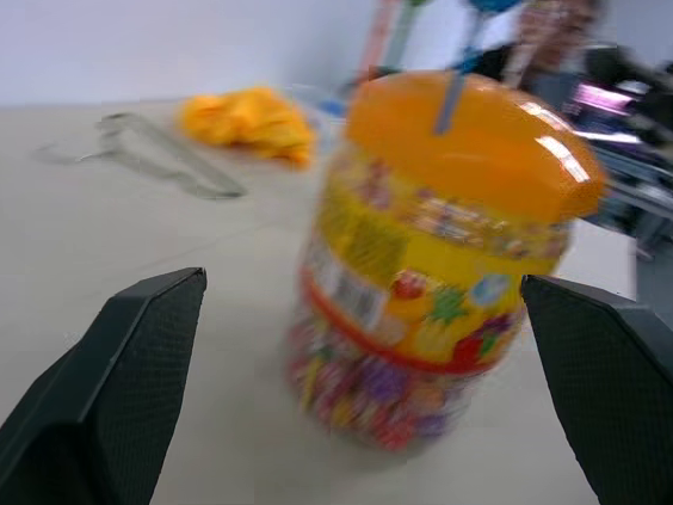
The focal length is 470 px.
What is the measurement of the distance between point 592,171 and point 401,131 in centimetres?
9.0

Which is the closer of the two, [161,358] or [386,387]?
[161,358]

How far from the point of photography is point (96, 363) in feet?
0.202

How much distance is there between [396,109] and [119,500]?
0.184m

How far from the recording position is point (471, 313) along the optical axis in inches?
8.63

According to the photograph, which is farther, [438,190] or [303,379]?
[303,379]

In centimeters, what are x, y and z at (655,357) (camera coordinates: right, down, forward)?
(4.4, 1.4, 6.4)

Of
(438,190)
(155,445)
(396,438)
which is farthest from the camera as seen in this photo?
(396,438)

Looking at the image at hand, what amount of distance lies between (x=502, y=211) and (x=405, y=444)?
155mm

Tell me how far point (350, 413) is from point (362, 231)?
11.2cm

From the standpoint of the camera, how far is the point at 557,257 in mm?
219

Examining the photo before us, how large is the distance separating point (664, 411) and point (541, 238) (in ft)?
0.492

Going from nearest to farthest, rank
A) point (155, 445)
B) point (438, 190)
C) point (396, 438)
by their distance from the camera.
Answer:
point (155, 445), point (438, 190), point (396, 438)

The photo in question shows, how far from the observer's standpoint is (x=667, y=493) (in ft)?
0.200

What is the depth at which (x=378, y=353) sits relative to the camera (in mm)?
239

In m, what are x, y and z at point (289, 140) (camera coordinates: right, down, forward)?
(-0.066, -0.154, 0.648)

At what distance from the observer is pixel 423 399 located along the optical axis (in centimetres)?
25.0

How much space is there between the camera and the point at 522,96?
9.03 inches

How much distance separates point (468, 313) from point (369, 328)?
48 millimetres

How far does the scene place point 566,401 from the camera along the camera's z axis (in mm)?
83

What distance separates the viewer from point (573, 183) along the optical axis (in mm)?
201

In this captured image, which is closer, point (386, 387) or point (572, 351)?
point (572, 351)

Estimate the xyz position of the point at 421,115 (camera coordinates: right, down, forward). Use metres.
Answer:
(0.036, -0.058, 0.201)
